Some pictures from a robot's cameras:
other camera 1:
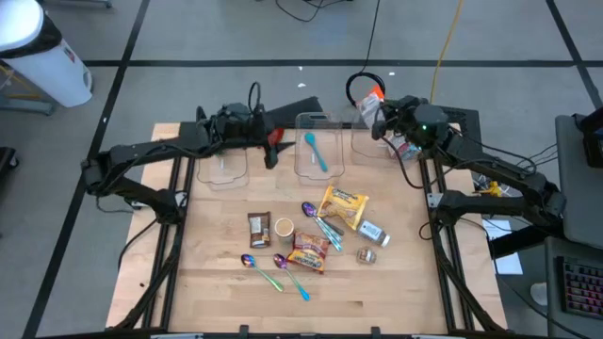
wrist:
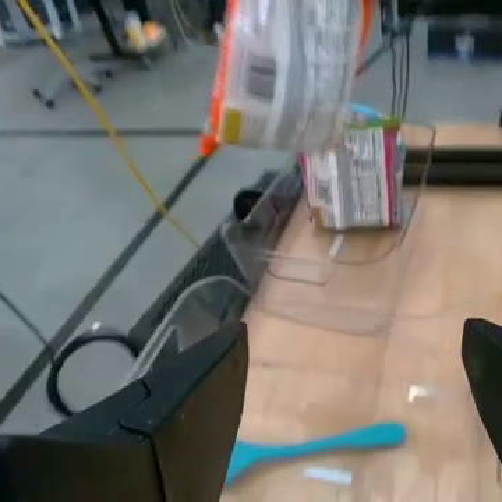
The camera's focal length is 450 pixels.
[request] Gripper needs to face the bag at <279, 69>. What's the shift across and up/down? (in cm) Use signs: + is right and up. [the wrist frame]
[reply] [-3.2, 7.0]
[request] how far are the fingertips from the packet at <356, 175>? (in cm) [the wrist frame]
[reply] 40.7
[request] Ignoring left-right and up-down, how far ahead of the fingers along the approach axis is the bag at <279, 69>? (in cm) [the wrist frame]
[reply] 23.0
